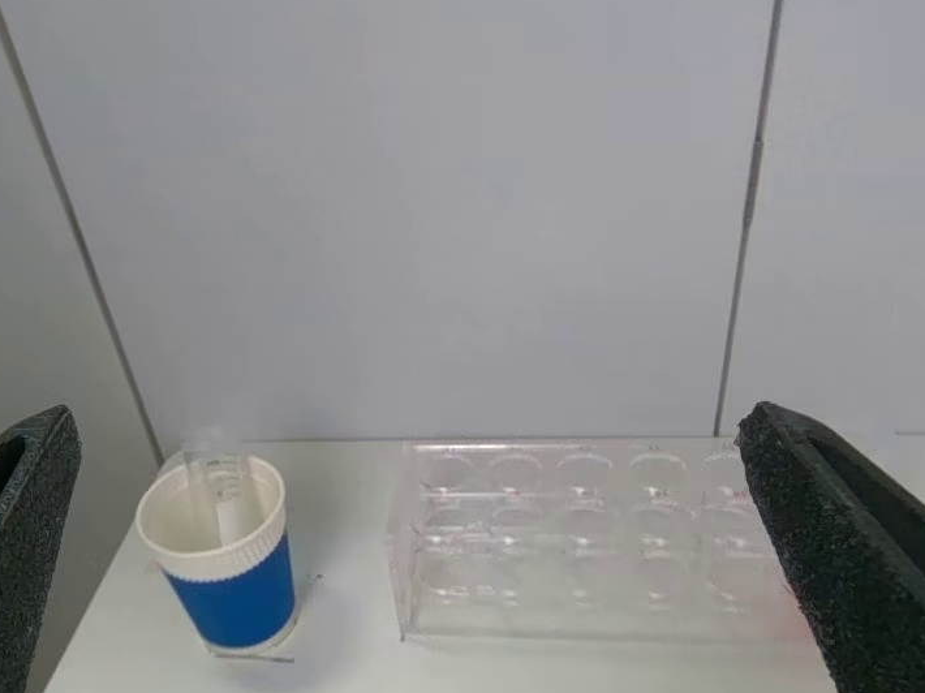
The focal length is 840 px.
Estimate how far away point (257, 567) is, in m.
0.446
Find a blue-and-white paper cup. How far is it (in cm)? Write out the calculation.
Pixel: (232, 581)
Edges: (158, 563), (288, 551)
Apparent size = sqrt((288 - 158)**2 + (563 - 551)**2) = 131 px
Real size ~ 6.9 cm
Distance = focal length * real size / apparent size = 840 * 6.9 / 131 = 44.2 cm
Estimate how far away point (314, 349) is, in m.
0.589
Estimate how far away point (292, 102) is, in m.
0.475
